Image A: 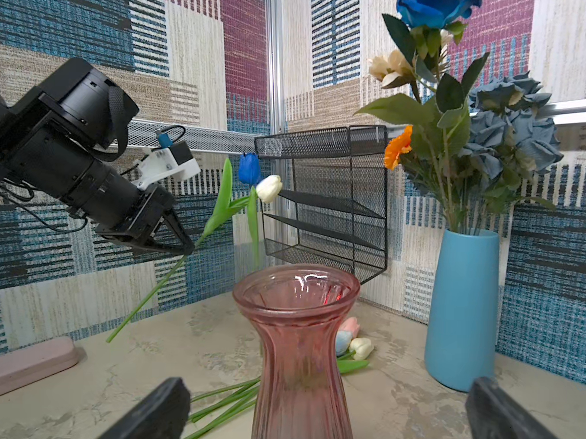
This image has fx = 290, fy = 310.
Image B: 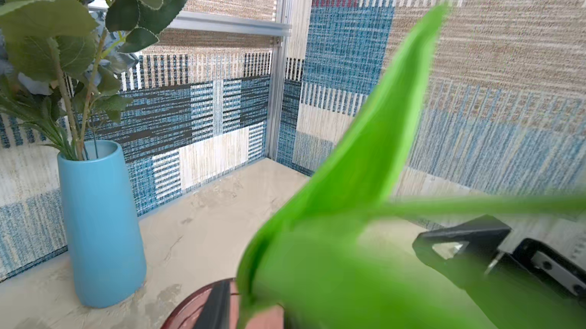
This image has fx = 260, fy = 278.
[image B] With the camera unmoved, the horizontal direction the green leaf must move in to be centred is right.
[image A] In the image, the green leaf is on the right.
